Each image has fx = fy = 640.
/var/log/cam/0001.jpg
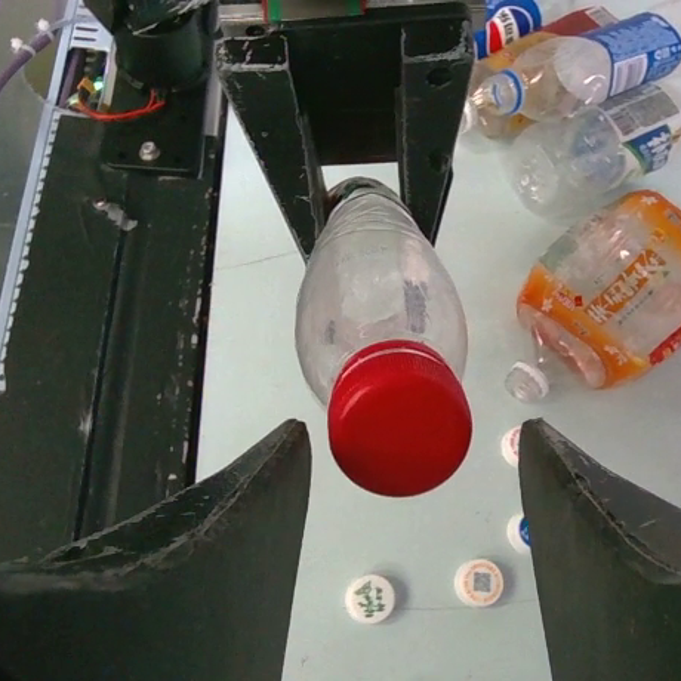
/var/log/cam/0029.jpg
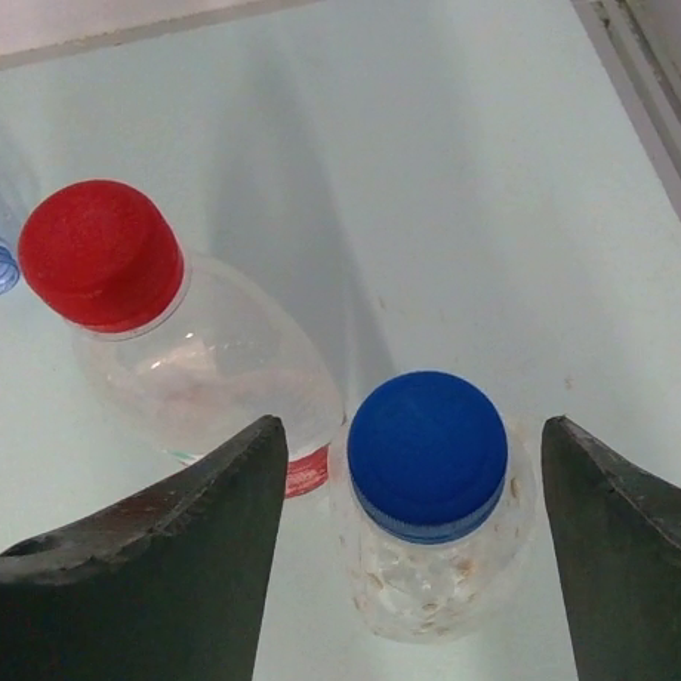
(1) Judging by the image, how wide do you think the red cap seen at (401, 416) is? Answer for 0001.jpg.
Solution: 30mm.
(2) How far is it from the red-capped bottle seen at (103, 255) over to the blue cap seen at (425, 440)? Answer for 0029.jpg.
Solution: 78mm.
